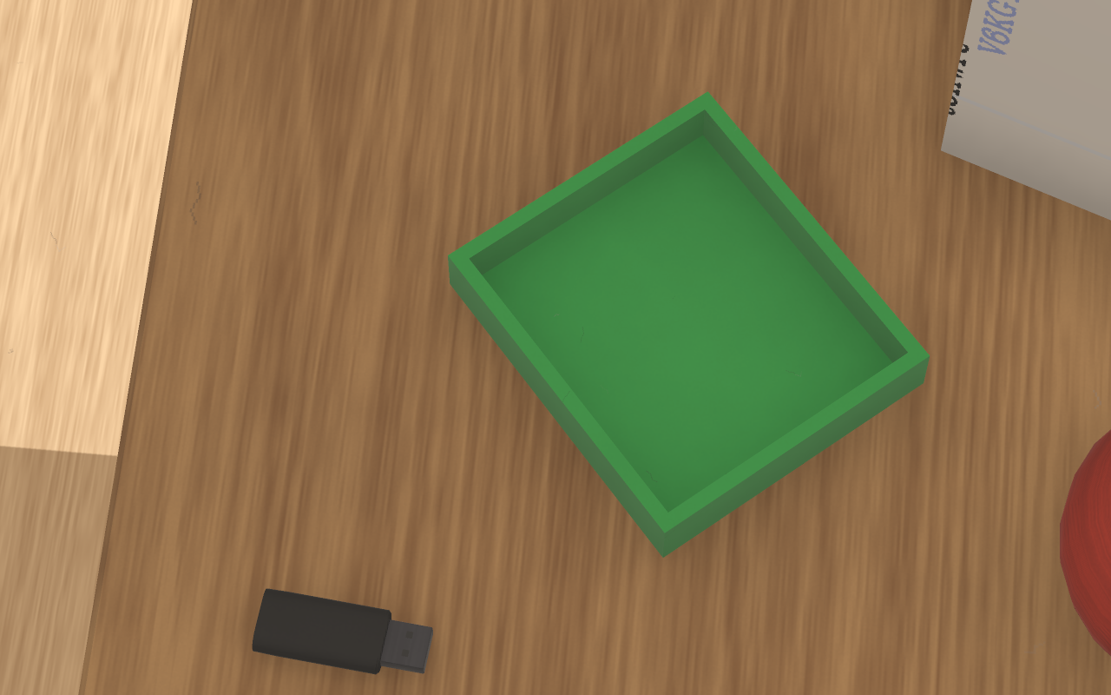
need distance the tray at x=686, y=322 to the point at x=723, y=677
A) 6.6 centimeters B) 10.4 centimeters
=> B) 10.4 centimeters
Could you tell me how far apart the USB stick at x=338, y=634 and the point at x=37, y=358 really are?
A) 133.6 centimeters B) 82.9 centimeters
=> B) 82.9 centimeters
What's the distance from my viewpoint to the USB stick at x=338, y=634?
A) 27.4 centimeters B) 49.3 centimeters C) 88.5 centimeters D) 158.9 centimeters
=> C) 88.5 centimeters
